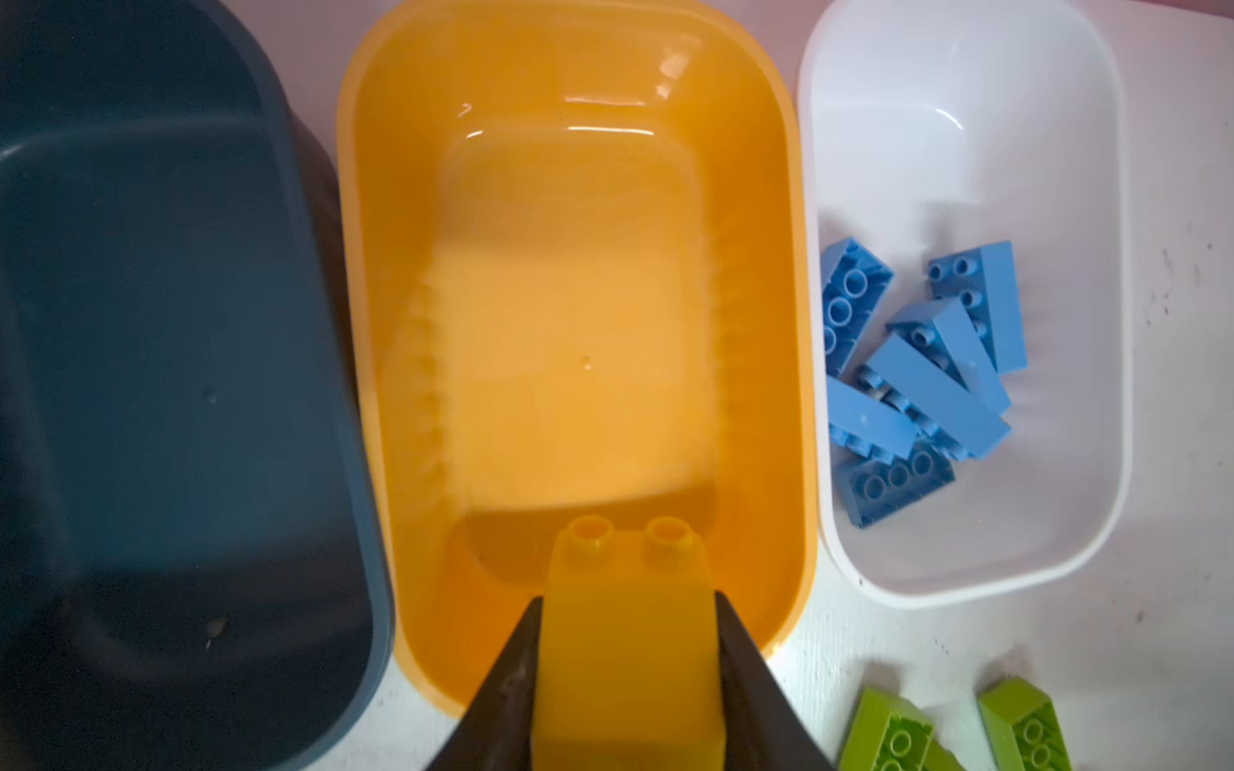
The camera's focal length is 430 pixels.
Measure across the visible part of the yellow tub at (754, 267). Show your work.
Physical span ≈ 16.4 cm
Edge pixels: (357, 363), (809, 332)
Apparent span = sqrt((809 - 357)^2 + (363 - 332)^2) = 453 px
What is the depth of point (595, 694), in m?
0.07
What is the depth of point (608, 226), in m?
0.22
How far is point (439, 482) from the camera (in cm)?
19.7
